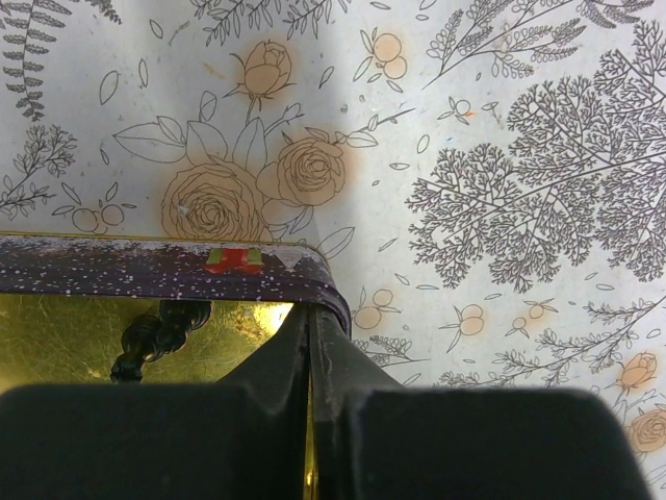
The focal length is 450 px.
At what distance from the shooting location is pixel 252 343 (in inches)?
7.22

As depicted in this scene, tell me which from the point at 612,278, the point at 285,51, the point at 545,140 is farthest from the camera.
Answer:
the point at 612,278

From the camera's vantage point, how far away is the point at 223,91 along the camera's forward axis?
16.1 centimetres

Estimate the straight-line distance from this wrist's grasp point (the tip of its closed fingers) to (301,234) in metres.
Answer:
0.041

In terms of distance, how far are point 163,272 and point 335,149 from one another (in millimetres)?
78

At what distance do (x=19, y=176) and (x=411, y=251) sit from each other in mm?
153

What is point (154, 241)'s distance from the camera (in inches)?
6.77

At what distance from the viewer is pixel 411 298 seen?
7.67 inches

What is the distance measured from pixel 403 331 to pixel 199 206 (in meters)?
0.101

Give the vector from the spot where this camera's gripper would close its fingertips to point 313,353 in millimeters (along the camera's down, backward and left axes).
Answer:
(2, 53, -3)

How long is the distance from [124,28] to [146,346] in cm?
11.3

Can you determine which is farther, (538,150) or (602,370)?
(602,370)

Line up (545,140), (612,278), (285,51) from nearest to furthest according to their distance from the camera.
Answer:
(285,51) < (545,140) < (612,278)

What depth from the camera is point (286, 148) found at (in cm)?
17.0

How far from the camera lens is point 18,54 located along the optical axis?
0.148 meters

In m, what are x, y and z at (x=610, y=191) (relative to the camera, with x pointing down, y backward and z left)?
(-0.025, -0.193, -0.117)

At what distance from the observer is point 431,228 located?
0.614 feet

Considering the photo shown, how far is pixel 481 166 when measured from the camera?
182mm

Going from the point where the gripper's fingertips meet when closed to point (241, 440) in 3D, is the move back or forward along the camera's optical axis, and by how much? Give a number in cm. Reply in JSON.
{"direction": "back", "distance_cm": 11.6}

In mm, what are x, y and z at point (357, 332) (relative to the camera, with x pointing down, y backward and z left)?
(36, -196, -10)

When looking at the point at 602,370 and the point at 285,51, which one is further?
the point at 602,370

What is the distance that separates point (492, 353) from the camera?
0.685ft

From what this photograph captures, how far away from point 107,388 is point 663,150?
0.746 feet

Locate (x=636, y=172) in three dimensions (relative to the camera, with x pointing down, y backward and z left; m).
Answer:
(-0.032, -0.193, -0.127)

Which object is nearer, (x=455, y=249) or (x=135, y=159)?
(x=135, y=159)

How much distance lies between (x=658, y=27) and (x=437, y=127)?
0.092 meters

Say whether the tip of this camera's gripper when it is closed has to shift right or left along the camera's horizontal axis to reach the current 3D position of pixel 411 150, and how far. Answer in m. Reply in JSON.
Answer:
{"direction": "right", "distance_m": 0.037}
